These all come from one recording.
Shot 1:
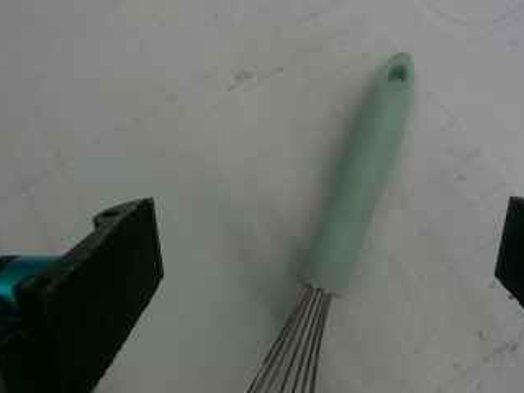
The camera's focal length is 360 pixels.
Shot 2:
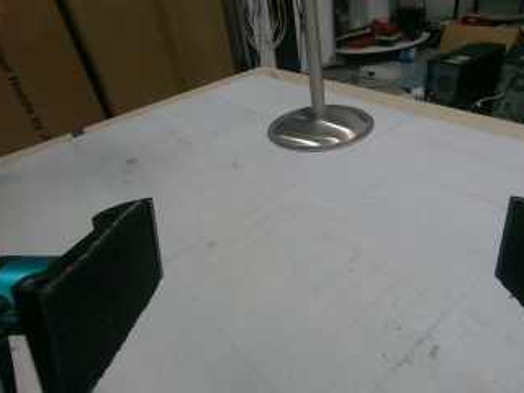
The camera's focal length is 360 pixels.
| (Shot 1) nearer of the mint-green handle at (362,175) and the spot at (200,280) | The mint-green handle at (362,175). |
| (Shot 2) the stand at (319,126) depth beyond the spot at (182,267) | 0.167 m. |
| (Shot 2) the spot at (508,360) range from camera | 0.196 m. |
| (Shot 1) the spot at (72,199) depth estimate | 0.199 m. |
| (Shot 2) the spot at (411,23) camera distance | 3.013 m. |
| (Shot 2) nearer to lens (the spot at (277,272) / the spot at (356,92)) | The spot at (277,272). |
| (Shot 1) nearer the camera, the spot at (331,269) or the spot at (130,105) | The spot at (331,269). |
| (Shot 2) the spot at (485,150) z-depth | 0.379 m. |
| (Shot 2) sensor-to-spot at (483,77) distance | 1.592 m. |
